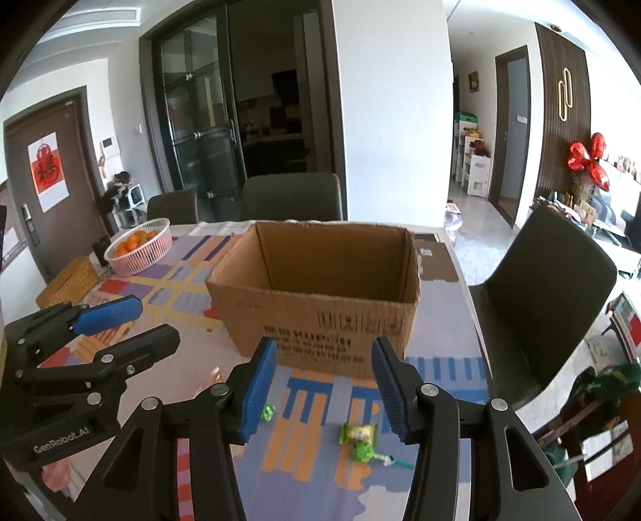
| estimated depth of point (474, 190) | 112.6 in |
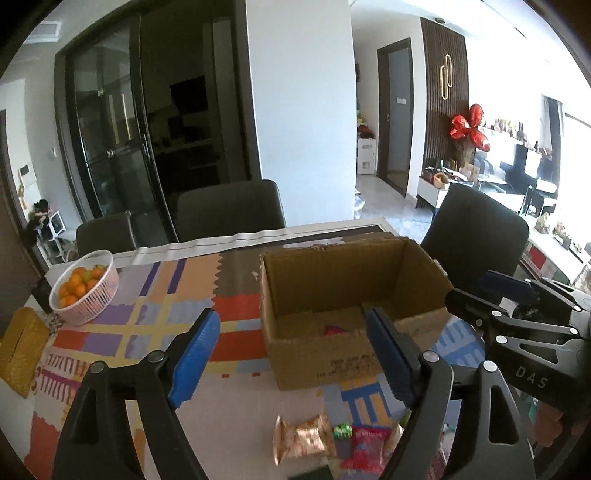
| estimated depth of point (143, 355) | 13.0 in |
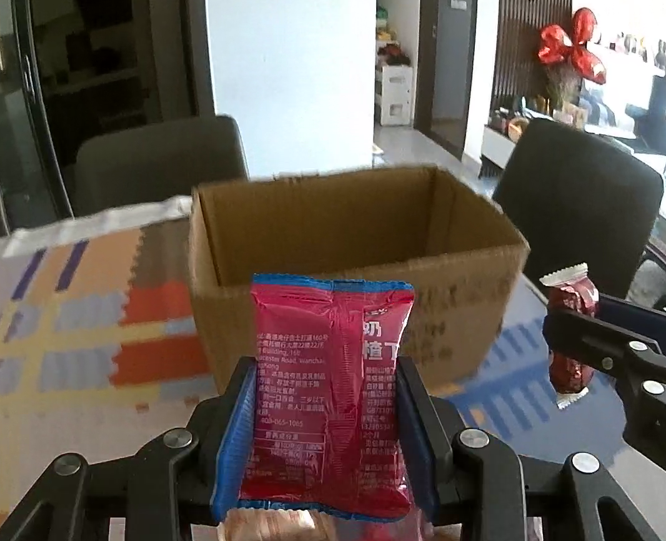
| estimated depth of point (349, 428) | 4.0 in |
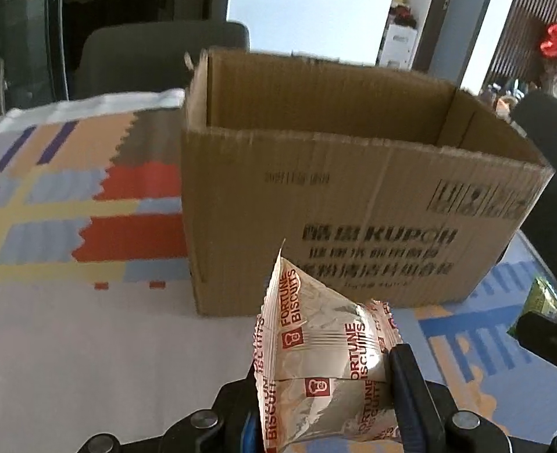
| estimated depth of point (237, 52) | 10.3 in |
